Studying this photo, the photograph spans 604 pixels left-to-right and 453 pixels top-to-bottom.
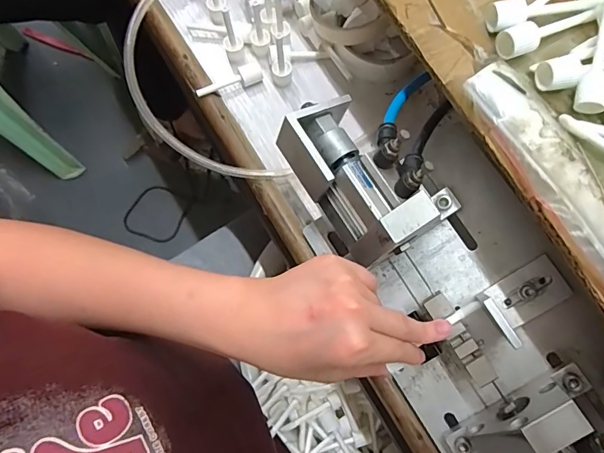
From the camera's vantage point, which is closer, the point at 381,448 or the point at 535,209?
the point at 535,209

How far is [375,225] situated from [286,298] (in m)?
0.082

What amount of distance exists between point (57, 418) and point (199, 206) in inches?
39.55

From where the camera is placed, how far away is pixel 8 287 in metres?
0.289

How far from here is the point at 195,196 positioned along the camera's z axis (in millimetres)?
1182

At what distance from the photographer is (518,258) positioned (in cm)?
32.4

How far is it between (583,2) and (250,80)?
28.1cm

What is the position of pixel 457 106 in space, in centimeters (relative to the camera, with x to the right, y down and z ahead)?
(10.2, -7.9, 27.8)

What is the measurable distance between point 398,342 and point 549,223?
11.7 centimetres

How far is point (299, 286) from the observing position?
268 mm

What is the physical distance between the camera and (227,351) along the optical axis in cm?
27.1

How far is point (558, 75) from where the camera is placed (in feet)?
0.835

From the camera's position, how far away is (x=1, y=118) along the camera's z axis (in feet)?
3.160

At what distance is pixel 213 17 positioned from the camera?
450 mm

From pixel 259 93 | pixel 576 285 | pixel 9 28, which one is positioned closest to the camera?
pixel 576 285

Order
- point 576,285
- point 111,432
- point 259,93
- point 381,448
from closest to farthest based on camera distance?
point 111,432 < point 576,285 < point 259,93 < point 381,448

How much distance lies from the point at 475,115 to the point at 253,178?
0.667 ft

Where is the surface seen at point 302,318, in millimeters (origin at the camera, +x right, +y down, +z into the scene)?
(0, 54, 256)

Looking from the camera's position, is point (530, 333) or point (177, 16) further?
point (177, 16)

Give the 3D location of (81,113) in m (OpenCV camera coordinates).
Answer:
(-0.614, -0.317, 1.279)

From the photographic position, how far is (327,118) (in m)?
0.347

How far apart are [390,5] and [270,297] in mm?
215

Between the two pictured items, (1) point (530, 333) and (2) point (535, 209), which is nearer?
(2) point (535, 209)
